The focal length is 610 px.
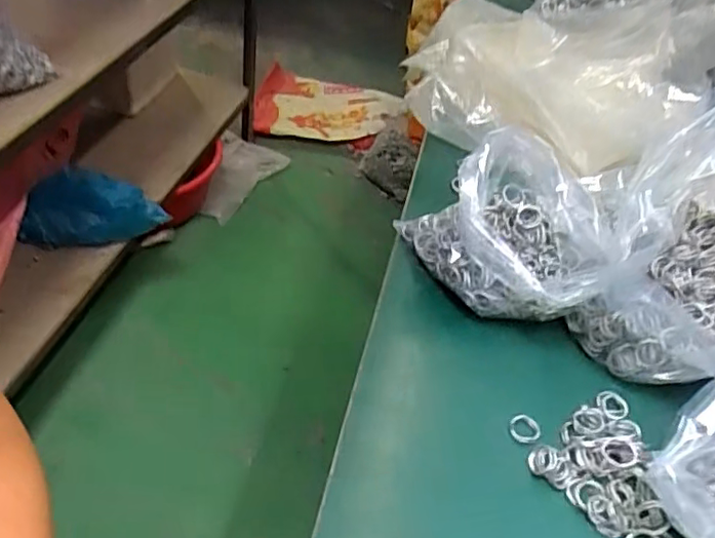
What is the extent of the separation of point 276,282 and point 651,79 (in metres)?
0.888

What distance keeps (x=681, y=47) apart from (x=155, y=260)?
1146mm

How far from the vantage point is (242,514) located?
1.096 metres

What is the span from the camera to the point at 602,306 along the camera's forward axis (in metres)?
0.528

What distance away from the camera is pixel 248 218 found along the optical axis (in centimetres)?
159.9

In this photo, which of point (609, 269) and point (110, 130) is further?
point (110, 130)

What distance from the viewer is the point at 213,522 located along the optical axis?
3.583 ft

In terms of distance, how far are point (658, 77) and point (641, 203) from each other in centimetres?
47.4

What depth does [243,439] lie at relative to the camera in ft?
3.931

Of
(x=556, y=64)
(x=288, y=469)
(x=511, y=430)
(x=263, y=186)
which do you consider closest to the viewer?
(x=511, y=430)

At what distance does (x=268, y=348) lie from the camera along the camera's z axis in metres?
1.328

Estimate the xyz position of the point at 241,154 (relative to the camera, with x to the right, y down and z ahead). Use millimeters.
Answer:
(-330, -322, 1723)

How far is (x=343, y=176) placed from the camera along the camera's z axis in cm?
176.2

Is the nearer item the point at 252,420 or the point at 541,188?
the point at 541,188

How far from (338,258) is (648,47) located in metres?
0.836

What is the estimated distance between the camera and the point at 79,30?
1079 mm

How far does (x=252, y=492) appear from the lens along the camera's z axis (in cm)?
112.3

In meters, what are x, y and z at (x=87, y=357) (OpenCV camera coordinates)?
(-0.597, 0.197, 1.300)

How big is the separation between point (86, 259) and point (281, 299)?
1.493 ft

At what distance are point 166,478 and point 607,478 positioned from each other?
0.941 metres

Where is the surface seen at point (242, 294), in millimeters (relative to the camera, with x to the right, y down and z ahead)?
(-274, 61, 1431)

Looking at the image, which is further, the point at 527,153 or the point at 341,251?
the point at 341,251

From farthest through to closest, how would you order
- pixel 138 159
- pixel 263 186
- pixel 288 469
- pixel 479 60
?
1. pixel 263 186
2. pixel 138 159
3. pixel 288 469
4. pixel 479 60
